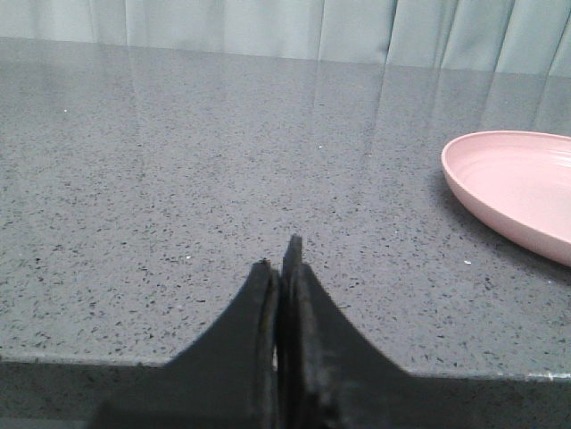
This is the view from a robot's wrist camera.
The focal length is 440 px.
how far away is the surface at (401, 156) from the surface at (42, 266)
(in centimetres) 28.1 cm
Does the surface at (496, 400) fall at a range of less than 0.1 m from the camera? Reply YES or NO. NO
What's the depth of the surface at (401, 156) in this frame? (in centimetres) 37.9 cm
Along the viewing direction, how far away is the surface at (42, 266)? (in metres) 0.220 m
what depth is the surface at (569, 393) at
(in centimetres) 18.5 cm
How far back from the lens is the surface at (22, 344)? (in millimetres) 177 mm
